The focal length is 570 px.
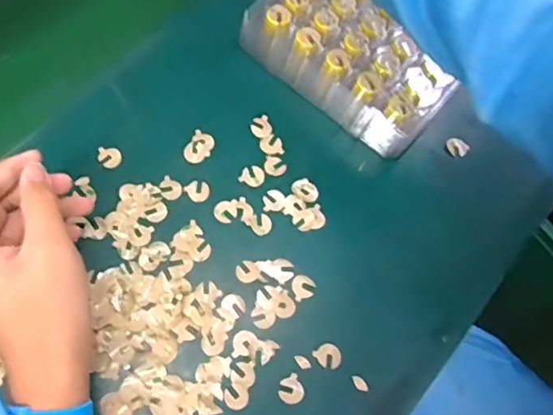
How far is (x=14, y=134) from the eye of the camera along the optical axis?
45.3cm

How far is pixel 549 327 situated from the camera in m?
0.75

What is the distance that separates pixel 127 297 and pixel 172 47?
0.23 meters

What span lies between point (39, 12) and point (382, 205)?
0.36 meters

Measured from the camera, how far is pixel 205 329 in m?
0.41

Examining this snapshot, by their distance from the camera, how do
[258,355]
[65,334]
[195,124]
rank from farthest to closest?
1. [195,124]
2. [258,355]
3. [65,334]

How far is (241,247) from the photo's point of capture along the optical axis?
0.44m

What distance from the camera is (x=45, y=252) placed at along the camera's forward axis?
307 millimetres

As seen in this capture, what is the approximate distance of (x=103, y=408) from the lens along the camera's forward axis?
374 mm

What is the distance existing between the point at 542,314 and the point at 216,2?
0.56 metres

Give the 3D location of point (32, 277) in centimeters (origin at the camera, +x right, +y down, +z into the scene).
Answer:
(-13.4, 3.8, 30.1)

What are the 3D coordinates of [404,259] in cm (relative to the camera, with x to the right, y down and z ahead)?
(10.0, 4.0, 46.4)

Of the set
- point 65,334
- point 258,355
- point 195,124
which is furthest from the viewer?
point 195,124

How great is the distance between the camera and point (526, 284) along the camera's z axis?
2.478 feet

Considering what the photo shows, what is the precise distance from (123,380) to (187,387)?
0.04m

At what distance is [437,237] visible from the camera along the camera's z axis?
0.48 m

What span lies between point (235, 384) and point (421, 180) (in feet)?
0.76

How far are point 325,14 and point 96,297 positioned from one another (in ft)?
0.97

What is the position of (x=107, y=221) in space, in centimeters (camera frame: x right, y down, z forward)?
(-13.0, 1.1, 42.6)

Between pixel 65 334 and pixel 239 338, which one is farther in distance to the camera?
pixel 239 338

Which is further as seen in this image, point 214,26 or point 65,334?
point 214,26

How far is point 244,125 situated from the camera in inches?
18.90

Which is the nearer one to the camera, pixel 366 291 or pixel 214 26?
pixel 366 291
